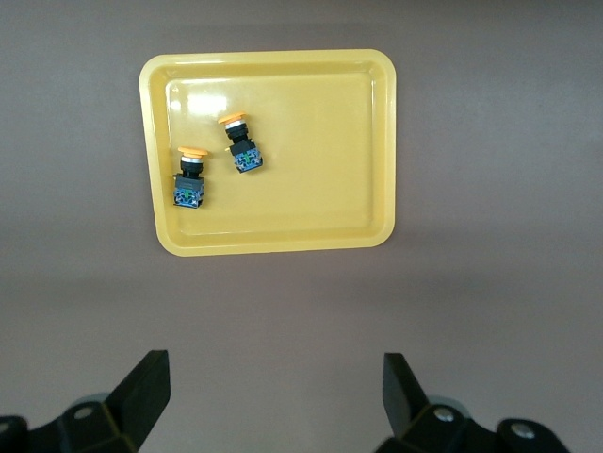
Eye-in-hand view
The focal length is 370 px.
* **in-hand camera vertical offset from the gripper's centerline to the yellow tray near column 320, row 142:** 13.9 cm up
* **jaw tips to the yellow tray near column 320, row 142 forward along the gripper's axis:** 37.3 cm
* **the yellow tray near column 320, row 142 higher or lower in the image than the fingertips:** higher
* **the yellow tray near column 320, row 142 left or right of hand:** right
